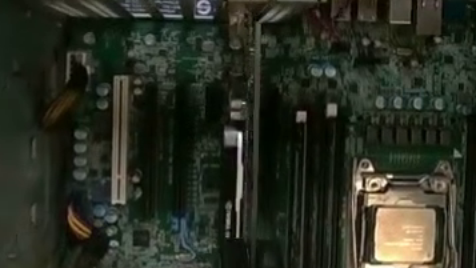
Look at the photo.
- Let me know the depth of the square CPU socket. Report lengths in mm.
- 363 mm
- Set the gripper width for the square CPU socket: how wide is it in mm?
- 45 mm
